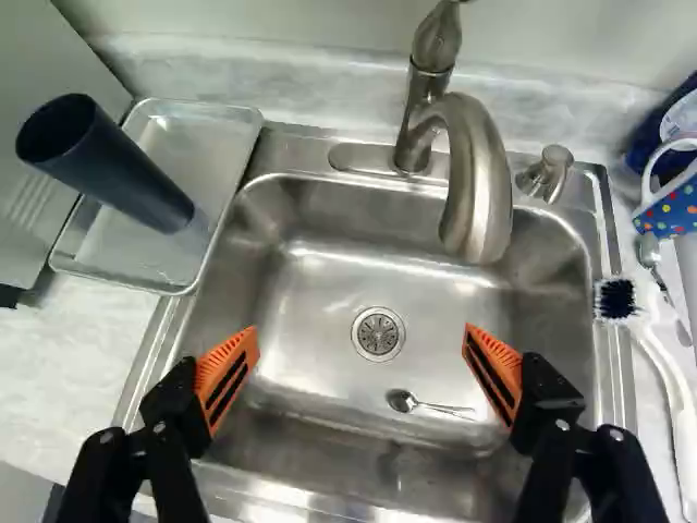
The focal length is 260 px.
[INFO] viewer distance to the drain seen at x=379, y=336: 55 centimetres
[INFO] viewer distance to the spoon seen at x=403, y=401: 50 centimetres
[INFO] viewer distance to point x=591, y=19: 29 centimetres
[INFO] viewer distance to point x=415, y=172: 40 centimetres
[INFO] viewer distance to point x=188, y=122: 46 centimetres
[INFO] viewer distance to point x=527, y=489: 8 centimetres
